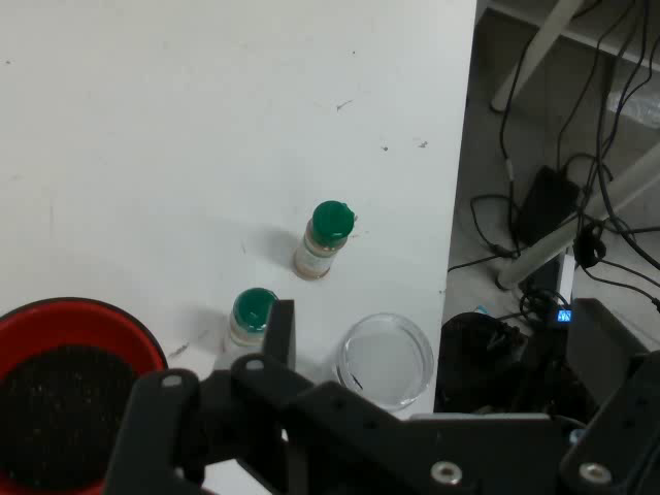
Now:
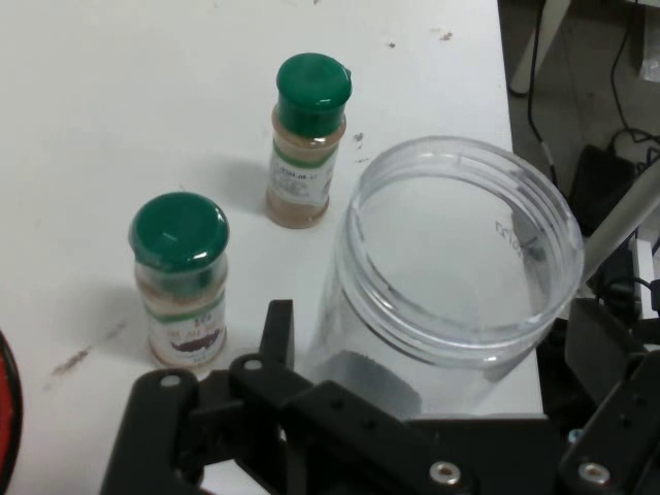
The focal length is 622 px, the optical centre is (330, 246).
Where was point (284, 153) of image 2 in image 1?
[309, 248]
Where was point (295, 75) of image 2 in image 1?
[323, 217]
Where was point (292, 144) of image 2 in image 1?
[314, 247]
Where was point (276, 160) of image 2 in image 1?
[304, 249]
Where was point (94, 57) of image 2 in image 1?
[191, 143]
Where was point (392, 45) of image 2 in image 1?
[385, 149]
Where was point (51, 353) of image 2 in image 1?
[167, 345]
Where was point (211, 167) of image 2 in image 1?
[261, 233]
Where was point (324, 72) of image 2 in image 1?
[339, 216]
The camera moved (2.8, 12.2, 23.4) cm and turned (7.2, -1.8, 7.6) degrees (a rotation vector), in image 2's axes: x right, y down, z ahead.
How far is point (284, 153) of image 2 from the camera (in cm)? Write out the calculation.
Match in image 1: (309, 248)
Lens distortion: small
With the camera's turn undone = (309, 248) rotated by (-7.2, 1.8, -7.6) degrees = (334, 328)
Disparity in y = 328 - 153 = 175 px
Pixels from centre = 328 - 246 = 82 px
Depth = (focal length · move down - pixels from centre · move ahead) / disparity = (622 · 12.2 - 82 · 23.4) / 175 = (7588.4 - 1918.8) / 175 = 5669.6 / 175 = 32.4 cm
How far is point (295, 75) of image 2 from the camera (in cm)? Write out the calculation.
Match in image 1: (323, 217)
Lens distortion: small
With the camera's turn undone = (323, 217) rotated by (-7.2, 1.8, -7.6) degrees = (344, 295)
Disparity in y = 295 - 75 = 220 px
Pixels from centre = 295 - 246 = 49 px
Depth = (focal length · move down - pixels from centre · move ahead) / disparity = (622 · 12.2 - 49 · 23.4) / 220 = (7588.4 - 1146.6) / 220 = 6441.8 / 220 = 29.3 cm
